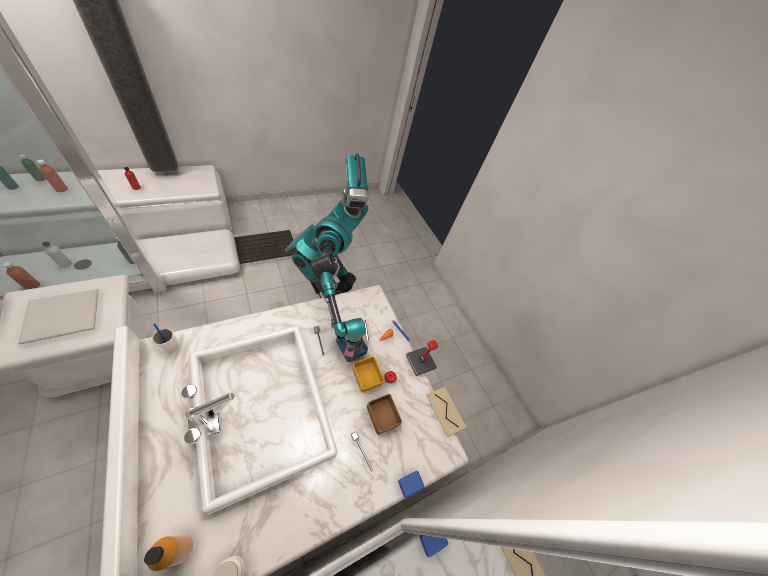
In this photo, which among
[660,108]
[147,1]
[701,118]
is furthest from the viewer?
[147,1]

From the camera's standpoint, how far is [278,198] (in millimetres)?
3177

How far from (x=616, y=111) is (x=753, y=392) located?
1301 mm

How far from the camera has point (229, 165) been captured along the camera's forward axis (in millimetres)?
2723

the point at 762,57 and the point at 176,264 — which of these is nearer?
the point at 762,57

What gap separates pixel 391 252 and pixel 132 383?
2.31 m

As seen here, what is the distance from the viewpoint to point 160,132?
7.130ft

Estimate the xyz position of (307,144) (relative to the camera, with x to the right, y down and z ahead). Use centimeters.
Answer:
(-73.6, -138.1, 286.2)

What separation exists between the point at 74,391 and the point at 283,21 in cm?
275.3

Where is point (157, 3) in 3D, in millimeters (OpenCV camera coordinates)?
(-1376, -1728, 1806)

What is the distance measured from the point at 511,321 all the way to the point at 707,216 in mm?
1235

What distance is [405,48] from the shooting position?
8.366 feet

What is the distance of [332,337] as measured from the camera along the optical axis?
1349mm

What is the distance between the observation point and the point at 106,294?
163.1 centimetres

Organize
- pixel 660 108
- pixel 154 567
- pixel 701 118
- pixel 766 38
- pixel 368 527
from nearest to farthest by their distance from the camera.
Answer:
pixel 154 567
pixel 766 38
pixel 701 118
pixel 660 108
pixel 368 527

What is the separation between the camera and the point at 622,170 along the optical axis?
1418 mm

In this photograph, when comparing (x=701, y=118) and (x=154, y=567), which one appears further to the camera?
(x=701, y=118)

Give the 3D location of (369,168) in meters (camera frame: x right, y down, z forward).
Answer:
(-0.164, -1.352, 3.366)

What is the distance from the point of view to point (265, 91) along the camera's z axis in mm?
2385

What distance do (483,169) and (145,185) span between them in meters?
2.59

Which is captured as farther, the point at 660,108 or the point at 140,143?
the point at 140,143

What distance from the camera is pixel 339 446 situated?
1.09 m

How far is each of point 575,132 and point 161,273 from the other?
2.84 meters
